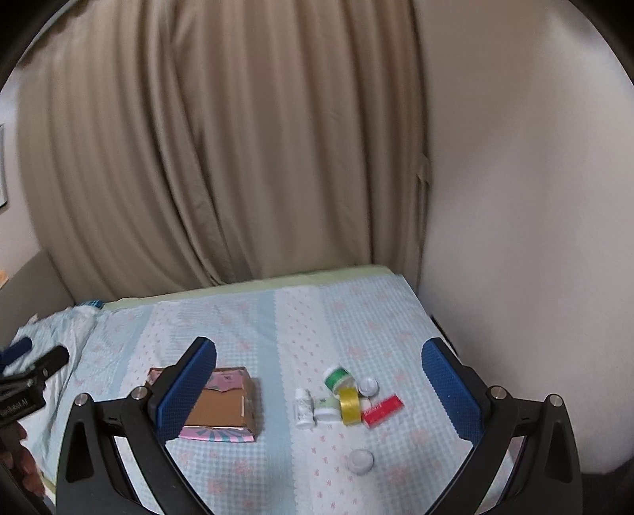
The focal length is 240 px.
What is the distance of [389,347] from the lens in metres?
0.692

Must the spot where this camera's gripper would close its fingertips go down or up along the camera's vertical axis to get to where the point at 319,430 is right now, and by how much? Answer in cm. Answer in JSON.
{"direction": "down", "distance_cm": 35.9}

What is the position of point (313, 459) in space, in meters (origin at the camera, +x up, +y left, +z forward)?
(-0.441, 0.006, 0.436)

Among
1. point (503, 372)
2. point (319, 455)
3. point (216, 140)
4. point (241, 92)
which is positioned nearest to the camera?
point (319, 455)

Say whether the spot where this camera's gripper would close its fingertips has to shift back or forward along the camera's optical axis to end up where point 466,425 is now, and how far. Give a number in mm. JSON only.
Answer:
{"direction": "back", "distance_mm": 66}

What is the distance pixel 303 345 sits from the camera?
2.422 feet

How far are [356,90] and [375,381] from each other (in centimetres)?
94.9

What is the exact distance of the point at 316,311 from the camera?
2.804ft

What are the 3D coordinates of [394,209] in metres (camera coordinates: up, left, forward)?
(0.266, -0.347, 1.006)

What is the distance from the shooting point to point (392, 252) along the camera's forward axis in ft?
3.677

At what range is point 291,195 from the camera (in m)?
0.891

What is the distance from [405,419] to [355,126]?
0.941 metres

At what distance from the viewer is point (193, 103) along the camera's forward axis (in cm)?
68.4

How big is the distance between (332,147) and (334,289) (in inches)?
21.47

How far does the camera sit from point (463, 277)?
75.2cm

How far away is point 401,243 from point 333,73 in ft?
2.600

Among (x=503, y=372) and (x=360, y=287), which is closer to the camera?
(x=503, y=372)

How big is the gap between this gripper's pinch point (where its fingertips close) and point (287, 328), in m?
0.699

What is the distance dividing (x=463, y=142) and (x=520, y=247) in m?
0.388

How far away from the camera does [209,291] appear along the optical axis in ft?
3.274

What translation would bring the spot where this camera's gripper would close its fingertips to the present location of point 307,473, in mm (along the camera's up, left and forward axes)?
(-424, 21, 276)

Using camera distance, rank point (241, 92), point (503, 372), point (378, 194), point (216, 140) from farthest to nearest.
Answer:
point (378, 194) > point (216, 140) > point (241, 92) > point (503, 372)

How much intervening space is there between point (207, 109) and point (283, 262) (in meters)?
0.711

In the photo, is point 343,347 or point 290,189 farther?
point 290,189

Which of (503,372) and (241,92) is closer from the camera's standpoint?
(503,372)

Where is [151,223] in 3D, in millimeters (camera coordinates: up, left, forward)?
(202, 714, 860)

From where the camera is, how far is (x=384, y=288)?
92.0 centimetres
